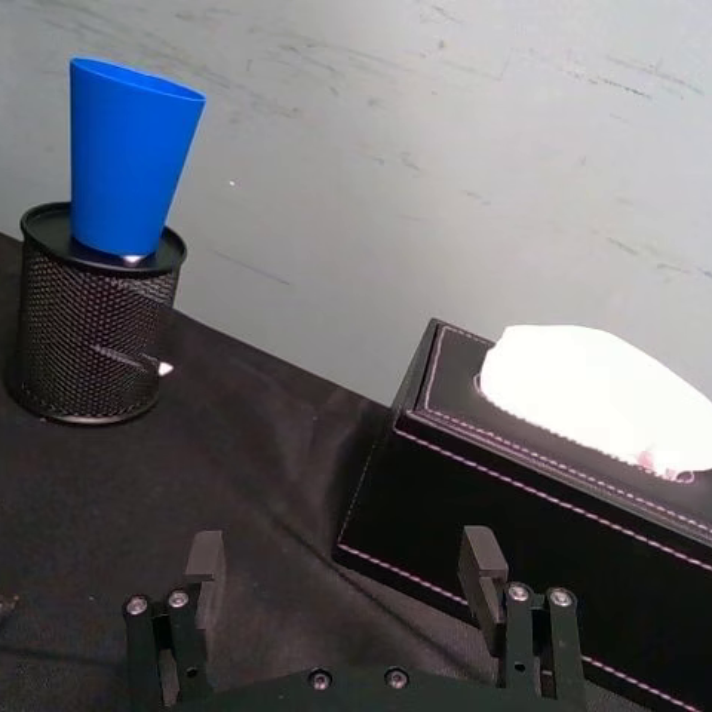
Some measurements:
Jaw opening for the blue cup?
Answer: 2.0 in
Quick one: depth of the blue cup?
Answer: 10.3 in
How long does the blue cup measure from end to end?
Answer: 3.7 in
